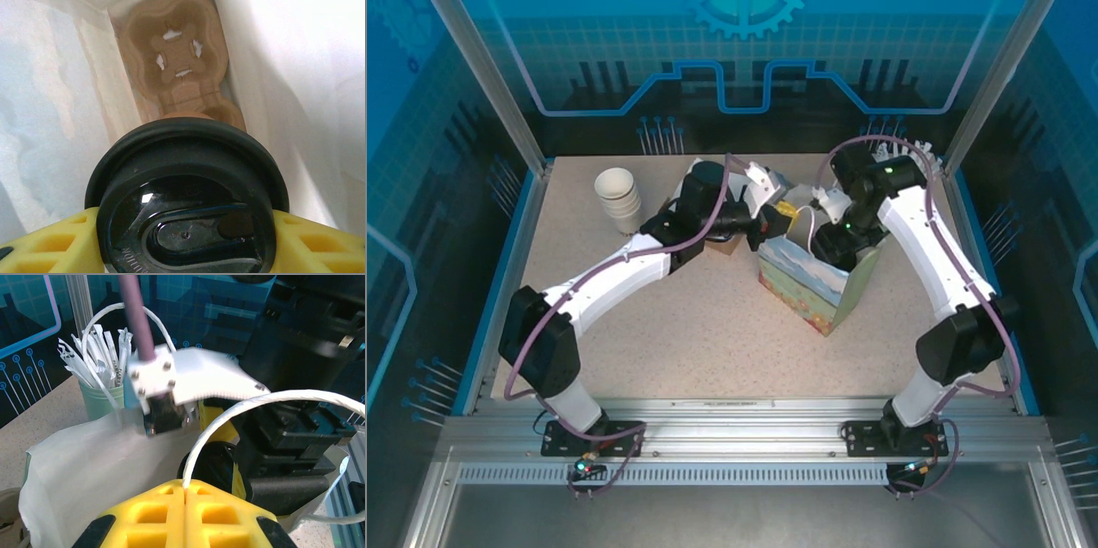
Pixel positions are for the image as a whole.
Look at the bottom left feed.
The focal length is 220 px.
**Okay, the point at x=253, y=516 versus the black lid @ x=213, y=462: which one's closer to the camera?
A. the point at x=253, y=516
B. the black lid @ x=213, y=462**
A

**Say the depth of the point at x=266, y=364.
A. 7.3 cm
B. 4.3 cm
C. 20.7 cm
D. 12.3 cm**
D

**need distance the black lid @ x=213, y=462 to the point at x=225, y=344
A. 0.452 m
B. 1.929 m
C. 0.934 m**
A

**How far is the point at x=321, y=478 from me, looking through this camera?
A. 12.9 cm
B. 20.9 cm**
A

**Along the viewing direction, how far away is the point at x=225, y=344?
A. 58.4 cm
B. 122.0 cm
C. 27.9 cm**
A

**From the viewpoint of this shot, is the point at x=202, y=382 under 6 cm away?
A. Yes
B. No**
B

